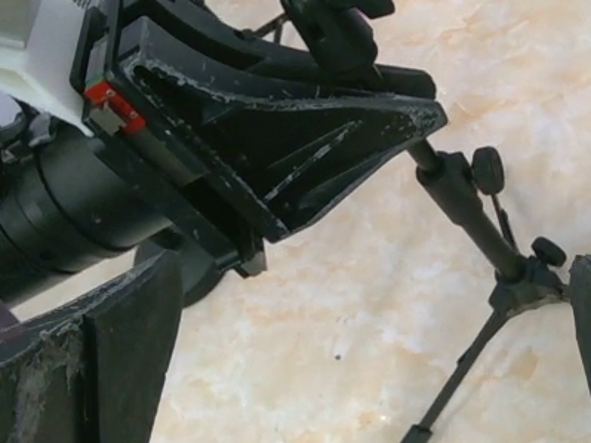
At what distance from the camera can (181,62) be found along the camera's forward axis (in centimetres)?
20.1

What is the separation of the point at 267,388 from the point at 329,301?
0.255ft

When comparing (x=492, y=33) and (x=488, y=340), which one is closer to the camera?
(x=488, y=340)

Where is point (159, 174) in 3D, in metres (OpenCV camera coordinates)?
(-0.043, -0.016, 0.217)

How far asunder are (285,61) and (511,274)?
18.9 cm

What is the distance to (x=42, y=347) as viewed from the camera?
0.097m

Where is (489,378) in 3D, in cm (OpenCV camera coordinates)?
(12.2, 9.8, 39.5)

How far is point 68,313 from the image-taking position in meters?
0.111

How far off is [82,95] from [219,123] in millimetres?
42

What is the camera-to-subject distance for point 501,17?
20.38 inches

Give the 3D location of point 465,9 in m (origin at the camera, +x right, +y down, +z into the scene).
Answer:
(0.151, -0.189, 0.545)

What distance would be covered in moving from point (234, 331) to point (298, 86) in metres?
0.334

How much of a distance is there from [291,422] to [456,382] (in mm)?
129

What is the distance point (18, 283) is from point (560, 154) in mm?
344

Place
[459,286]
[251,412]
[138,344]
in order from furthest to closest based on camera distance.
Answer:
1. [251,412]
2. [459,286]
3. [138,344]

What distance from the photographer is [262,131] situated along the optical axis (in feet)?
0.729

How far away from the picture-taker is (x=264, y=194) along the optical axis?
0.239 meters

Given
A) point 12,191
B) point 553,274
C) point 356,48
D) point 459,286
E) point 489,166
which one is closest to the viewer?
point 356,48

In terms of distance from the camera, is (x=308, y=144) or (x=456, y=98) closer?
(x=308, y=144)

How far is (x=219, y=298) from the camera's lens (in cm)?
55.8

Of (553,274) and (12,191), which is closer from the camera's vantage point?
(12,191)

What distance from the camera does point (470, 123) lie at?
0.488m

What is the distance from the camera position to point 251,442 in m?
0.478
